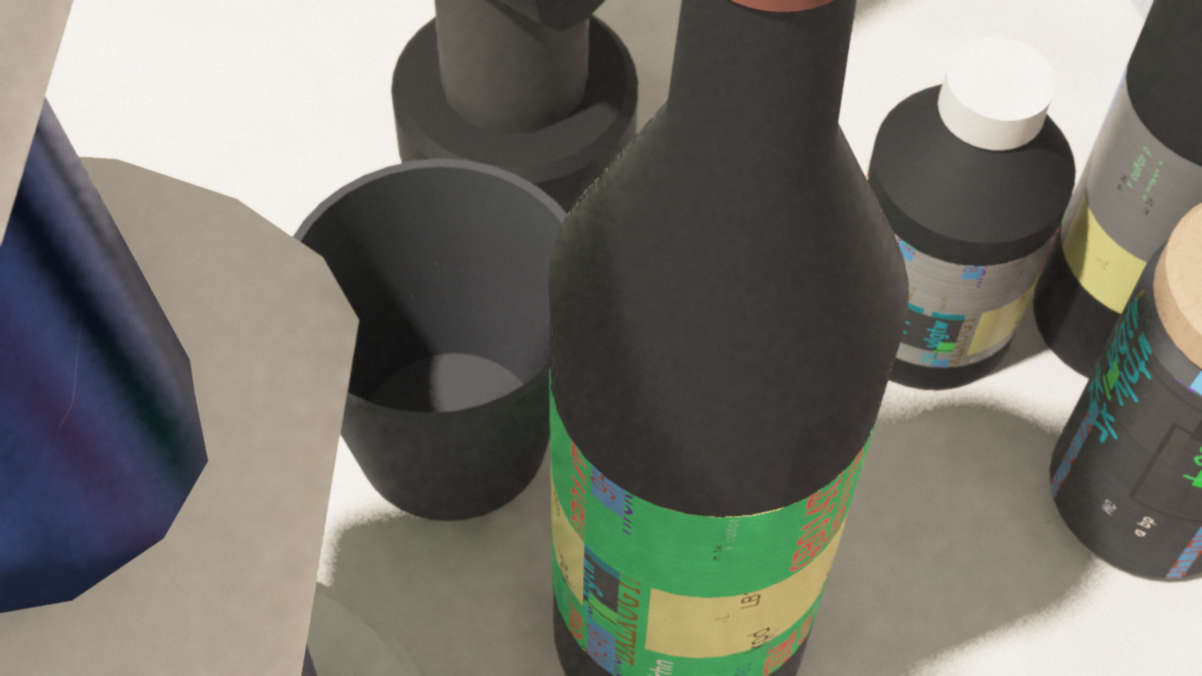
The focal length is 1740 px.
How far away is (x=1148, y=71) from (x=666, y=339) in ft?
0.672

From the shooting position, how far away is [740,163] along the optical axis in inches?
12.13

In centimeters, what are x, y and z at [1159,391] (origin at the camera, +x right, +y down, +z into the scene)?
(14.8, 1.4, 46.0)

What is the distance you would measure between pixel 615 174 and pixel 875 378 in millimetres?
68

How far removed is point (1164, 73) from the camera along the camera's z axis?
464mm

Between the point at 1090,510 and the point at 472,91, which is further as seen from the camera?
the point at 472,91

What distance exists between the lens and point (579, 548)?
1.399 feet

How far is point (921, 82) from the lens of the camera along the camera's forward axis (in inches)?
25.14

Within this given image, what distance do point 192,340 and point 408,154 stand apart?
0.289 m

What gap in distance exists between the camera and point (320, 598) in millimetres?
489

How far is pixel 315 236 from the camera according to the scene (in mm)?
498

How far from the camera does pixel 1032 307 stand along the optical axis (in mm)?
587

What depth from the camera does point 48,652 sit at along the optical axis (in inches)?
10.73

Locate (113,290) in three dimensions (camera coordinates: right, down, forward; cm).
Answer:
(-7.3, -0.7, 26.1)

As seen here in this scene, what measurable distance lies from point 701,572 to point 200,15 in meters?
0.349

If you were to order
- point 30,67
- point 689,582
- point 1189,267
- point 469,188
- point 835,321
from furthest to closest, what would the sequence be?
point 469,188
point 1189,267
point 689,582
point 835,321
point 30,67

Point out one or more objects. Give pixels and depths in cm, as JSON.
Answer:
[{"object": "bottle", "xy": [971, 207], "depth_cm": 49.4}]

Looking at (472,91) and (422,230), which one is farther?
(472,91)
